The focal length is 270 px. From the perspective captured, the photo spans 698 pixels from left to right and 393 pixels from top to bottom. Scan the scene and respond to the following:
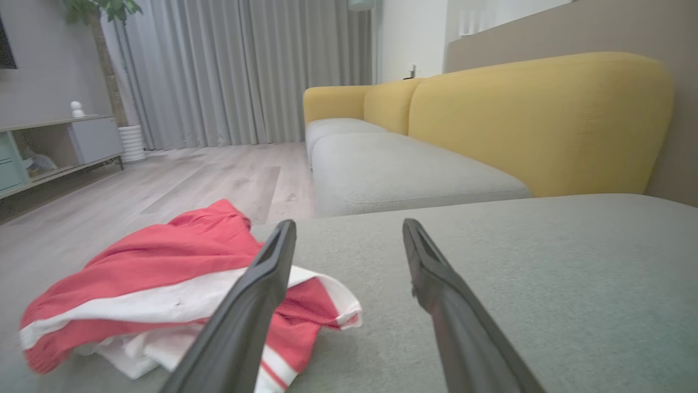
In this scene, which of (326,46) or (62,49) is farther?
(326,46)

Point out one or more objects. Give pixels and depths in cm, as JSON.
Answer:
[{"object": "garment", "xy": [157, 279], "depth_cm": 21.7}]

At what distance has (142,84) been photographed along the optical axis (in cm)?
302.8

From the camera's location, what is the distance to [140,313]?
193 mm

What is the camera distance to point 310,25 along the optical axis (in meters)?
3.146

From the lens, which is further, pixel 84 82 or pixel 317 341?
pixel 84 82

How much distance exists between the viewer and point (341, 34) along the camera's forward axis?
10.652 feet

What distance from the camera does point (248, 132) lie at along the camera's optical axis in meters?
3.455

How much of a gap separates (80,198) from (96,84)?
1.574 meters

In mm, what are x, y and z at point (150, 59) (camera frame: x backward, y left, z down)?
(-2962, 2302, -1722)

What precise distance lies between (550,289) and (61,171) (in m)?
2.668

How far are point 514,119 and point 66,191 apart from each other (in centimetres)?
276.9

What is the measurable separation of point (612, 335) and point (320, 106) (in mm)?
2805

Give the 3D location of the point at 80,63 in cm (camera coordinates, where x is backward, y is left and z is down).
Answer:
(-230.5, 249.2, -134.5)

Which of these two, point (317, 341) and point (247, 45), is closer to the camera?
point (317, 341)

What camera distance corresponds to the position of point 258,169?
2.258m

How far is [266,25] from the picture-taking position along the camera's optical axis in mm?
3061

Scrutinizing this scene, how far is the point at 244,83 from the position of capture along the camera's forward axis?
3.238 metres
